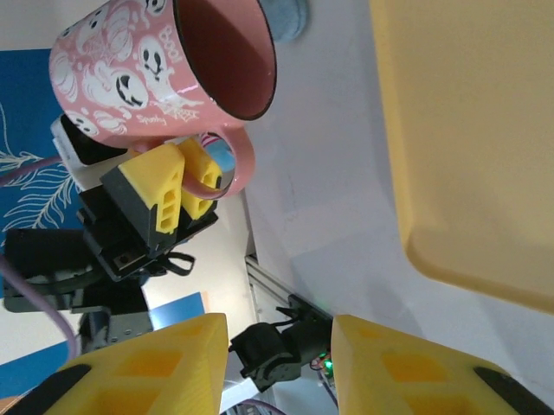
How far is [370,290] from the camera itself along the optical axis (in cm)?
42.9

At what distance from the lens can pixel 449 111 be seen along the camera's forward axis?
274 millimetres

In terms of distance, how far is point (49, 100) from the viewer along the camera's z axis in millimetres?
600

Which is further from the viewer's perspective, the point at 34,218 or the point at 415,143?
the point at 34,218

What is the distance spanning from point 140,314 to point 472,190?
323mm

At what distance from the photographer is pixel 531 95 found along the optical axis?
222 mm

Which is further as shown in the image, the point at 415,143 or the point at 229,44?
the point at 415,143

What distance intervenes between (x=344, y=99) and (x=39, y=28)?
1.819 feet

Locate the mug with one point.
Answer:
[157,65]

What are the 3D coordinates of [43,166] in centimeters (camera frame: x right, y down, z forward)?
(-41.6, -7.4, 60.6)

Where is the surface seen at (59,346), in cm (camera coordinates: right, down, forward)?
(-43.0, 27.6, 67.0)

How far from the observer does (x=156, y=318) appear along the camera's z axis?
74.9cm

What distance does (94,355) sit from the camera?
6.7cm

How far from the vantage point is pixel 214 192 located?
0.726 feet

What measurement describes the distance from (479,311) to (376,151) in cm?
18.0

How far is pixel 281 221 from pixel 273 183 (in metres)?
0.069

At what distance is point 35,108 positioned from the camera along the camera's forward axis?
59.2 centimetres

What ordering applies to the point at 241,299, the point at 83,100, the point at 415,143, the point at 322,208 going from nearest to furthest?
the point at 83,100 → the point at 415,143 → the point at 322,208 → the point at 241,299
